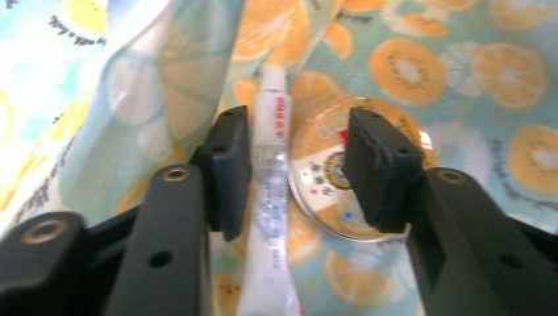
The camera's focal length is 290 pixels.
**What's the distance from my viewpoint to the surface at (228, 228), in meters? Roughly is fine. Answer in JSON.**
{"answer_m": 0.09}

**Give me the depth of the surface at (508, 256). (Unit: meters) Roughly is fine. Answer in JSON.**
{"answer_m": 0.05}

**does the white tube @ (273, 198) exceed 0.054 metres in distance from the camera
Answer in JSON.**
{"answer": true}

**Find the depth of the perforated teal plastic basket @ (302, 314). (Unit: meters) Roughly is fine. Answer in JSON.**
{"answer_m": null}

